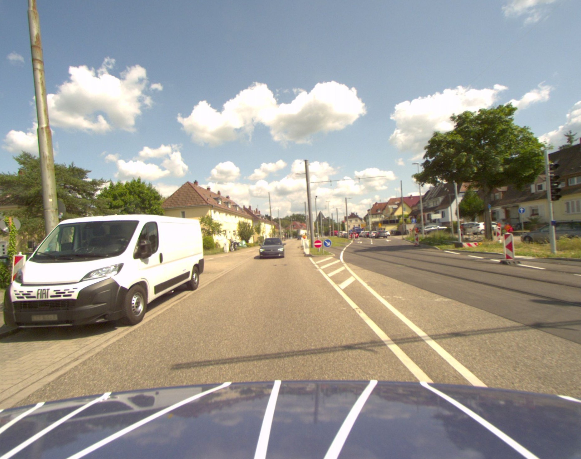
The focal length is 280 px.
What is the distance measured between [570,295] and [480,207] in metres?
41.8

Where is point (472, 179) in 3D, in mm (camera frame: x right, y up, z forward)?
(13637, 3741, 22340)

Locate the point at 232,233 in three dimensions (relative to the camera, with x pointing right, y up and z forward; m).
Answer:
(-10.22, -0.80, 48.68)

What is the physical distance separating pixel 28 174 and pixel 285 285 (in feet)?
96.0

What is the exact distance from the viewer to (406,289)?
840 cm

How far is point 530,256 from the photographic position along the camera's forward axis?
1416 cm

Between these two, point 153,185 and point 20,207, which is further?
point 153,185

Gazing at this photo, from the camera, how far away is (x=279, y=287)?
9406 millimetres

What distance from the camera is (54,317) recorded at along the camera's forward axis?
14.0 ft

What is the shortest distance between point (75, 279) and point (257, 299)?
4168 mm

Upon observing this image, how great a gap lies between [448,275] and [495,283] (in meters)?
1.81

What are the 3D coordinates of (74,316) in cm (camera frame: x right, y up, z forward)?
(-333, -132, 415)

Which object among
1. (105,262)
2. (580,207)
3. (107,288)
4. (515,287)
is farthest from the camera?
(580,207)

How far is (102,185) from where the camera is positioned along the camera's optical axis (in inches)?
1197

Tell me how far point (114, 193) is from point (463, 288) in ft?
125

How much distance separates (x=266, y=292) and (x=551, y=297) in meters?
7.11

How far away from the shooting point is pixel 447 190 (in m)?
63.6

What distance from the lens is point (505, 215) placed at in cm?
4048

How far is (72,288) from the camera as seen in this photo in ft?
14.2

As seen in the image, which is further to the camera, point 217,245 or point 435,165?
point 217,245

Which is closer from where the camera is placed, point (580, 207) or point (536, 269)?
point (536, 269)

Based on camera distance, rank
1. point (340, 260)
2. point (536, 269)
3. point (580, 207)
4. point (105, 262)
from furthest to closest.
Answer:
point (580, 207)
point (340, 260)
point (536, 269)
point (105, 262)

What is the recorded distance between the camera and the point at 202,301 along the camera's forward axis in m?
7.48
